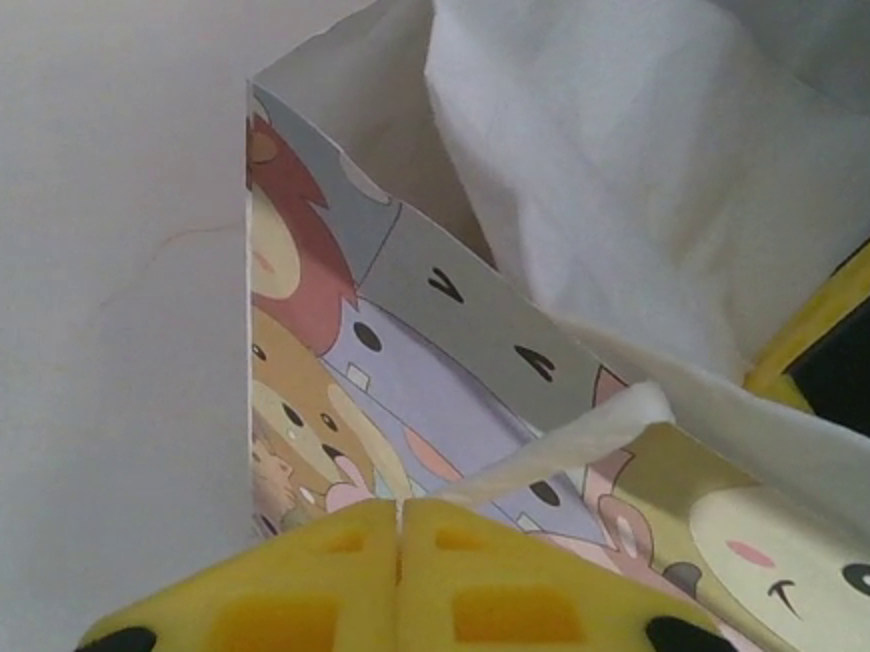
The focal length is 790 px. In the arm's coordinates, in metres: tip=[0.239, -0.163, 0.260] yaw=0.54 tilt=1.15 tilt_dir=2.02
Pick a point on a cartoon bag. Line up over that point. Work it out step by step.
Cartoon bag: pixel (329, 349)
Where the gripper would land: below the image
Offset right in the image ~ -0.006 m
Offset up in the image ~ 0.050 m
Image right, in the arm's axes = (cos(yaw), sin(yaw)) = (cos(0.54), sin(0.54)) = (0.858, 0.514)
Image up, in the arm's axes = (-sin(yaw), cos(yaw)) = (-0.514, 0.858)
Move = offset right * image right + offset up * image up = -0.006 * (0.858, 0.514) + 0.050 * (-0.514, 0.858) = (-0.031, 0.040) m
Target = tip + move = (0.239, -0.163) + (-0.031, 0.040) = (0.208, -0.123) m
Distance to move = sqrt((-0.031)**2 + 0.040**2) = 0.051 m
Lined up already (within 0.02 m)? 0.051 >= 0.02, so no
